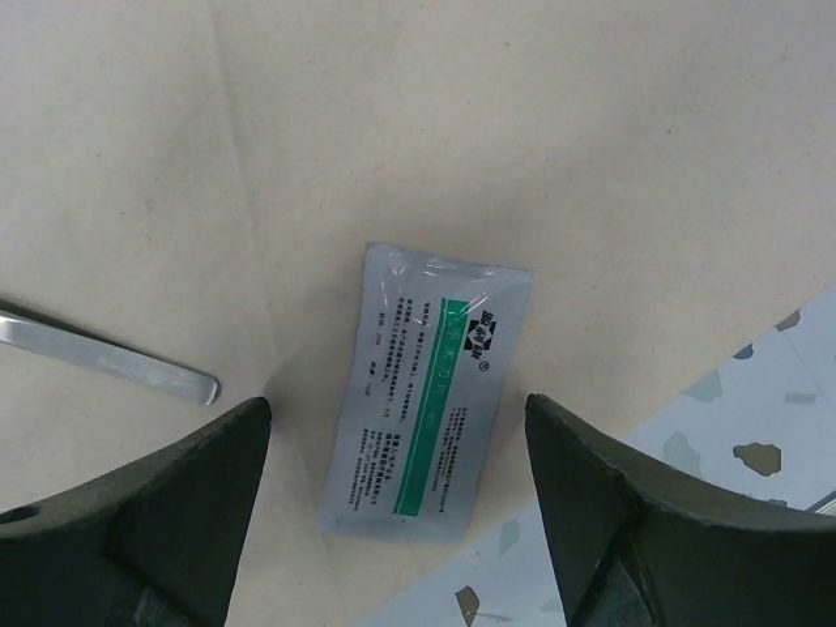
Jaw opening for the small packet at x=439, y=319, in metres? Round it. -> Around 0.04m, I'd say.
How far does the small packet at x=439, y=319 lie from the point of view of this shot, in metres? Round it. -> I'd estimate 0.15m.
